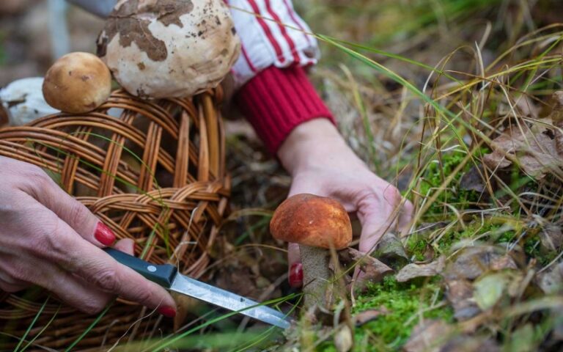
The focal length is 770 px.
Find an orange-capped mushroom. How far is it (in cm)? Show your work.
Location: (314, 240)
Edges: (306, 193), (324, 306)
Apparent span = √((324 − 306)² + (306 − 193)²) = 114 px
Real span ≈ 9.2 cm
Depth = focal length × real span ÷ apparent span = 770 × 9.2 ÷ 114 = 62.1 cm
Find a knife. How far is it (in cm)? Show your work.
Location: (200, 289)
Edges: (103, 249), (289, 324)
Apparent span = √((289 − 103)² + (324 − 249)²) = 201 px
Real span ≈ 17.7 cm
Depth = focal length × real span ÷ apparent span = 770 × 17.7 ÷ 201 = 67.8 cm
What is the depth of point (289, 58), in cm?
86.2
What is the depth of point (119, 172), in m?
0.720
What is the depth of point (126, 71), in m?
0.709
